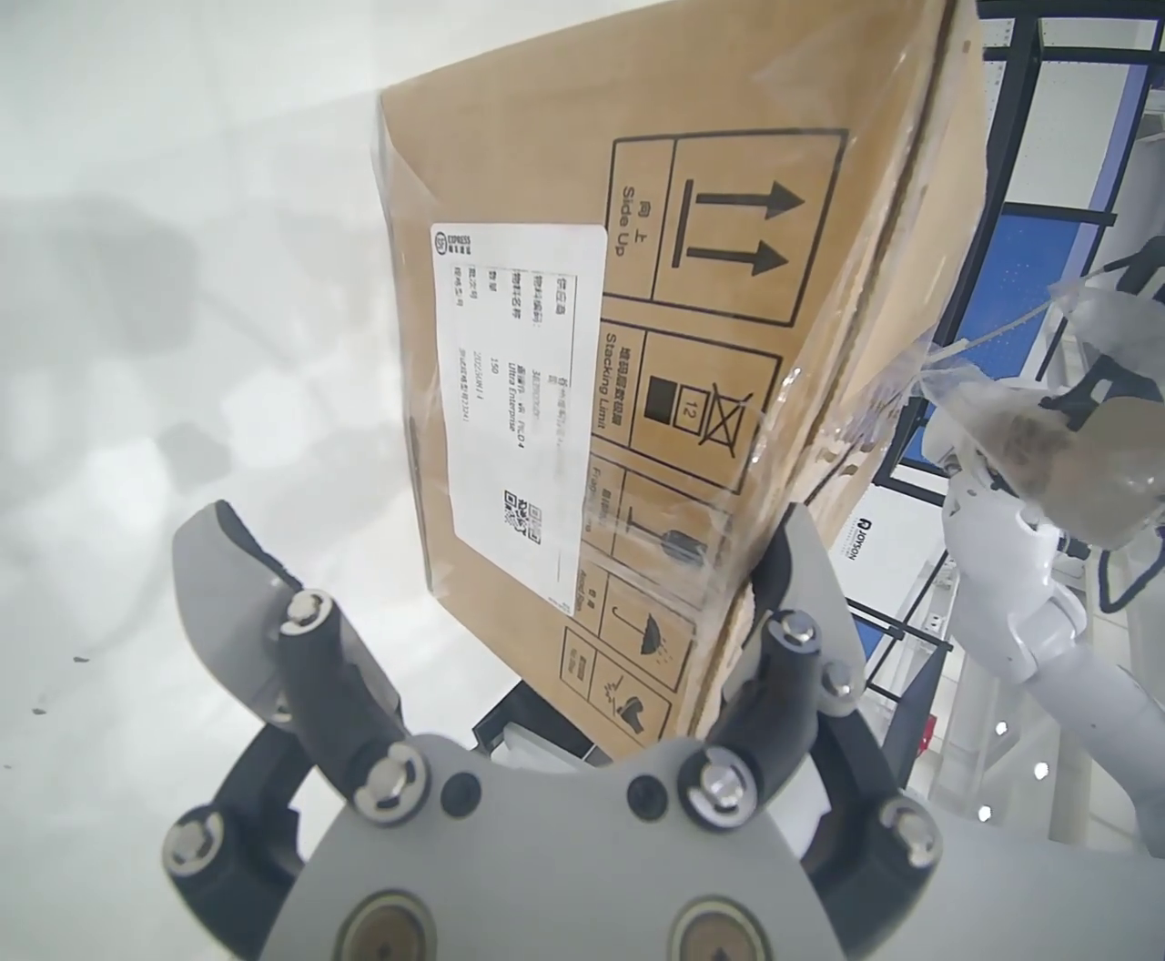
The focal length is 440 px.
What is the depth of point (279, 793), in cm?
7.2
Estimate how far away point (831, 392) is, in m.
0.088
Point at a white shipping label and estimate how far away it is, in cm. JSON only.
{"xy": [518, 401], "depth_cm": 13.6}
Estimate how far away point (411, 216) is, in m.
0.141
